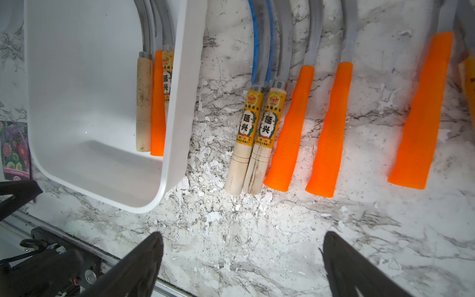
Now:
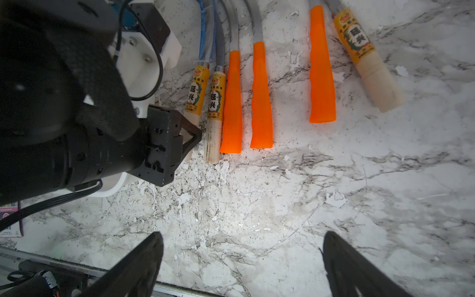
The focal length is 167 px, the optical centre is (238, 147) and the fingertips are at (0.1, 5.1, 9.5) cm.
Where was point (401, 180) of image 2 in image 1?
out of view
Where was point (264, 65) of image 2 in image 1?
[346, 95]
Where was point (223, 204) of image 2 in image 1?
[257, 235]
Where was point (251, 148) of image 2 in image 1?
[305, 190]
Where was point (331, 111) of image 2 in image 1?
[421, 178]
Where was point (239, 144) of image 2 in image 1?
[289, 180]
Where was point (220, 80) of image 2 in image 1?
[280, 101]
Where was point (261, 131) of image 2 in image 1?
[323, 178]
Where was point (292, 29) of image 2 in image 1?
[396, 54]
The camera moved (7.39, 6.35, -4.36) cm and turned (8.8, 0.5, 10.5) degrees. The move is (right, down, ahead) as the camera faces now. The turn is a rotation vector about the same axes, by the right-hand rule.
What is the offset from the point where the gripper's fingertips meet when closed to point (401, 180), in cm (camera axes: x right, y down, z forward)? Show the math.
Same point in image 1: out of view, so can't triangulate
Estimated depth ~ 20.6 cm
Right of the camera ~ 20.2 cm
Down from the camera ~ 3.8 cm
From the fingertips = (right, down, depth) - fingertips = (20.2, 3.8, 20.6) - (0.1, 5.1, 9.5) = (20.1, -1.3, 11.1) cm
Would closing now pinch that exact spot? no
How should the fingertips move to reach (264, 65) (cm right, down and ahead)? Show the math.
Same point in image 1: (346, 95)
Lens distortion: small
Without the rotation = (346, 95) rotated by (-8.8, -0.5, -10.5) degrees = (331, 105)
Shift in x = 331 - 264 = 67 px
Pixels from centre = 331 - 238 = 93 px
Depth = (focal length * move right - pixels from centre * move ahead) / shift = (167 * 7.39 - 93 * (-4.36)) / 67 = (1234.13 - (-405.48)) / 67 = 1639.61 / 67 = 24.5 cm
Right of the camera ~ 3.8 cm
Down from the camera ~ -11.3 cm
From the fingertips = (right, down, depth) - fingertips = (3.8, -11.3, 24.5) - (0.1, 5.1, 9.5) = (3.7, -16.4, 15.0) cm
Would closing now pinch that exact spot? no
